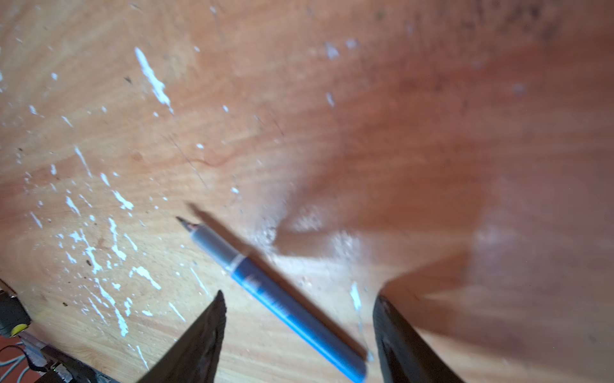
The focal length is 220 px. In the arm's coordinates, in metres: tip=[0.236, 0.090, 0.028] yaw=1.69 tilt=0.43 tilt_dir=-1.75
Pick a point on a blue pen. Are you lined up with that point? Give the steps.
Blue pen: pixel (270, 295)
Spot straight below the gripper: (309, 283)
Gap right in the image: about -0.018 m
Gap up in the image: about -0.009 m
Image right, in the arm's axes = (cos(yaw), sin(yaw)) = (cos(1.69), sin(1.69)) = (-0.119, 0.993)
Image up, in the arm's axes = (-sin(yaw), cos(yaw)) = (-0.993, -0.119)
Move = gap right * image right + gap up * image up = -0.018 * (-0.119, 0.993) + (-0.009) * (-0.993, -0.119) = (0.011, -0.017) m
Goal = tip + move = (0.236, 0.090) + (0.011, -0.017) = (0.247, 0.073) m
Length of the move = sqrt(0.011^2 + (-0.017)^2) = 0.02025 m
Lined up (within 0.02 m)? 0.02025 >= 0.02, so no
